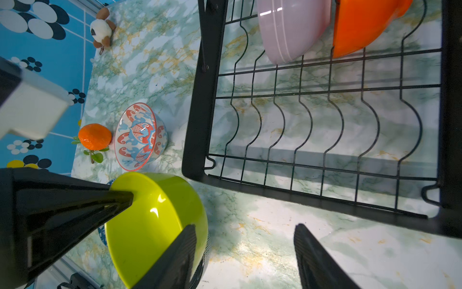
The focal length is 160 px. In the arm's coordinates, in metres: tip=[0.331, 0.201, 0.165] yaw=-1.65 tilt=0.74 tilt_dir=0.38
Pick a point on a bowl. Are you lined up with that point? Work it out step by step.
Bowl: pixel (149, 225)
Where the gripper would land if lowered straight down: (280, 198)
Error right in the image: about -0.133 m
Error up in the image: about -0.023 m
Image right, in the arm's axes = (cos(yaw), sin(yaw)) = (cos(-1.65), sin(-1.65)) = (-0.079, -0.997)
Image up, in the arm's axes = (-sin(yaw), cos(yaw)) = (0.997, -0.079)
Move = error right * image right + error up * image up = -0.133 * (-0.079, -0.997) + (-0.023) * (0.997, -0.079) = (-0.012, 0.134) m
New position = tip + move = (0.331, 0.201) + (-0.012, 0.134) = (0.319, 0.335) m
Length of the move = sqrt((-0.012)^2 + 0.134^2) = 0.135 m
Lined up (within 0.02 m)? 0.135 >= 0.02, so no
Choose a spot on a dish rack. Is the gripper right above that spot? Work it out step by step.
Dish rack: pixel (199, 124)
Where the gripper would land if lowered straight down: (280, 198)
Error right in the image: about -0.109 m
Error up in the image: about 0.102 m
Image right, in the arm's axes = (cos(yaw), sin(yaw)) = (cos(-1.65), sin(-1.65)) = (-0.079, -0.997)
Image up, in the arm's axes = (-sin(yaw), cos(yaw)) = (0.997, -0.079)
Move = error right * image right + error up * image up = -0.109 * (-0.079, -0.997) + 0.102 * (0.997, -0.079) = (0.110, 0.101) m
New position = tip + move = (0.331, 0.201) + (0.110, 0.101) = (0.441, 0.302) m
Length of the move = sqrt(0.110^2 + 0.101^2) = 0.149 m
Lined up (within 0.02 m)? 0.149 >= 0.02, so no
